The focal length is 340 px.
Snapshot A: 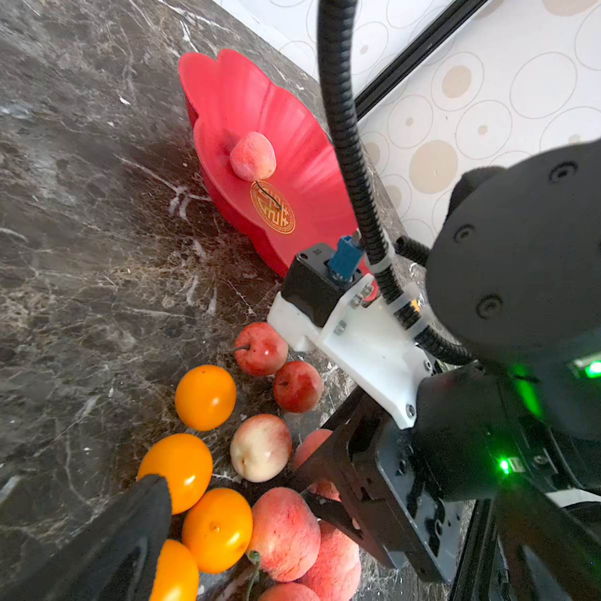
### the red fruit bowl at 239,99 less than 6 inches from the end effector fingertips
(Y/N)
N

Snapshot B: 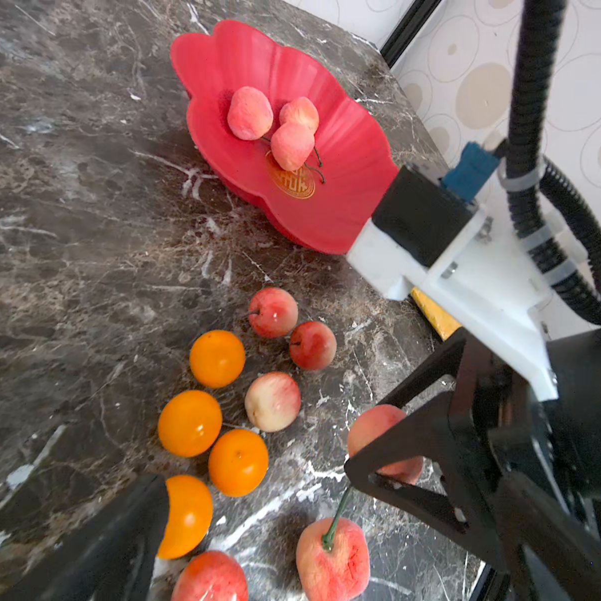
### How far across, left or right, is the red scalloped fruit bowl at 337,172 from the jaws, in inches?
0.3 to the right

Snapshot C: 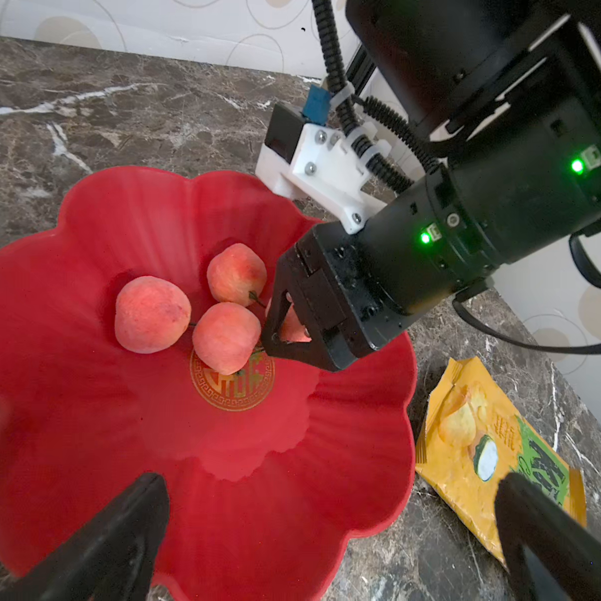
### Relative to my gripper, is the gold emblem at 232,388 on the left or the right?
left

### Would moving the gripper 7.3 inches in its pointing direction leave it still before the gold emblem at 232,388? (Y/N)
N

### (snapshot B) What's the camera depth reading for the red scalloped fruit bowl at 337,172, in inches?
15.7

